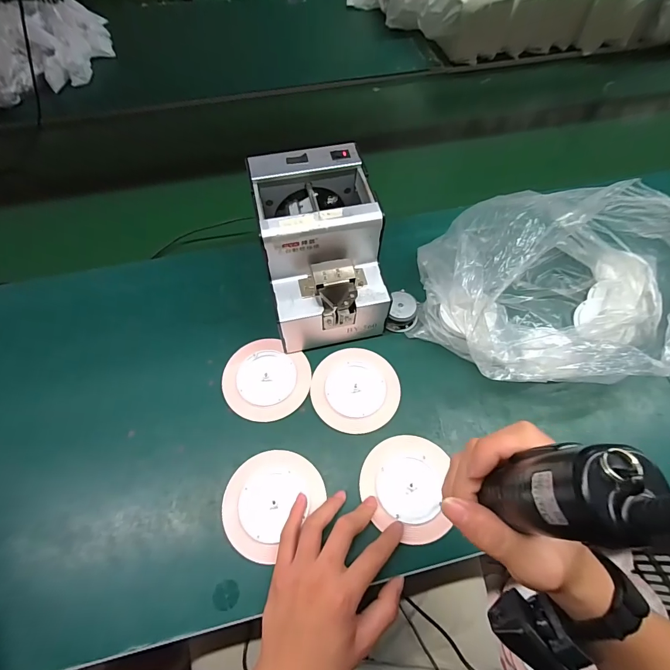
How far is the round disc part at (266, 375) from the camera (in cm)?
43.9
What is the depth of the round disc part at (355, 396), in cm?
43.5
